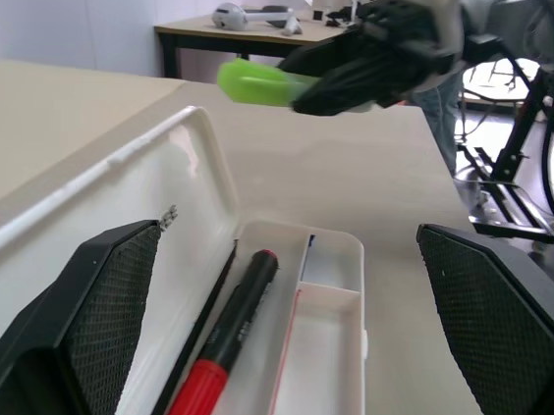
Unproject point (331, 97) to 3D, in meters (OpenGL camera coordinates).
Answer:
(0.032, 0.064, -0.228)

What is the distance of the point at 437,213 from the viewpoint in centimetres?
35.1

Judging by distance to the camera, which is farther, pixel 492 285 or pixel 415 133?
pixel 415 133

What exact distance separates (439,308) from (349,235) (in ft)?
0.615

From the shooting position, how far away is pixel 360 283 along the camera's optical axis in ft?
0.797

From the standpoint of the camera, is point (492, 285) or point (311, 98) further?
point (311, 98)

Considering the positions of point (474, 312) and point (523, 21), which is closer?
point (474, 312)

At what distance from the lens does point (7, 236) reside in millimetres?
121

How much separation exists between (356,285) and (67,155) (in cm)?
32.4

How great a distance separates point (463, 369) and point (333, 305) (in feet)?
0.497

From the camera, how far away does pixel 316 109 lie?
0.767 ft

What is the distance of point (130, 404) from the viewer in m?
0.165

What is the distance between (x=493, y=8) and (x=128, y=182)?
0.262 metres

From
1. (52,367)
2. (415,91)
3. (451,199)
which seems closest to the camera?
(52,367)

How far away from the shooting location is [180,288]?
225mm

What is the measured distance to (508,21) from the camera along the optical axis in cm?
26.5

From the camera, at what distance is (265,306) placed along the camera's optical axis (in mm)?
230

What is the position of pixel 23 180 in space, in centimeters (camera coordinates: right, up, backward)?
(-23.3, 2.5, -34.5)

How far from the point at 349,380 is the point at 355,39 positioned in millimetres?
207

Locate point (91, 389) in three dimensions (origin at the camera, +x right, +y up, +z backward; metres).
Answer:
(-0.031, -0.031, -0.063)

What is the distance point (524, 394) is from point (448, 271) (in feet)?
0.100

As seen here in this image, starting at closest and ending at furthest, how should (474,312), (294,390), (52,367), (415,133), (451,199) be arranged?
(52,367), (474,312), (294,390), (451,199), (415,133)

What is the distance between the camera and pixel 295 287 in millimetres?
233
